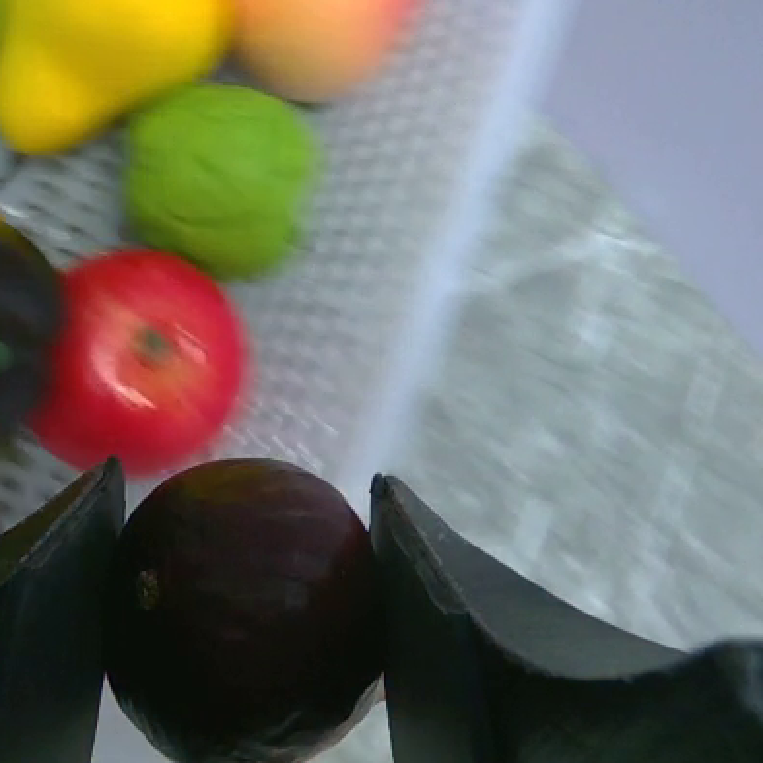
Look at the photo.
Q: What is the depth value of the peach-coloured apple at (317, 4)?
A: Its depth is about 0.257 m.
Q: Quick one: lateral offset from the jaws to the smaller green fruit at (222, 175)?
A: 0.015 m left.
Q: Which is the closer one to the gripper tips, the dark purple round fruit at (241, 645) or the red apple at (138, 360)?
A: Pretty sure it's the dark purple round fruit.
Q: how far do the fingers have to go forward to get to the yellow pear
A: 0.153 m from the fingertips.
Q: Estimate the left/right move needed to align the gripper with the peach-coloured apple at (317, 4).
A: About 0.015 m right.
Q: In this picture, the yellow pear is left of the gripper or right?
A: For the yellow pear, it's left.
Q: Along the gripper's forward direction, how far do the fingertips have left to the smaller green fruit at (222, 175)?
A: 0.130 m along the approach axis.
